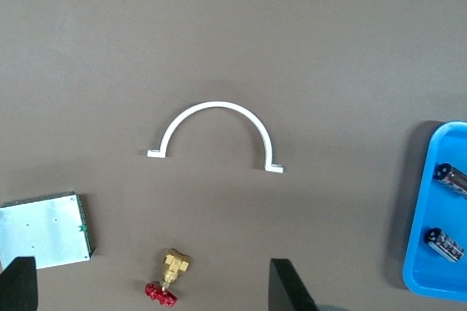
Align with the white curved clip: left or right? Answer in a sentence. For alignment with the white curved clip, the direction of travel is right.
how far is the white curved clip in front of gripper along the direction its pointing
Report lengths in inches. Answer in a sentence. Measured along the approach axis, the fingertips are short of the white curved clip by 16.0 in.
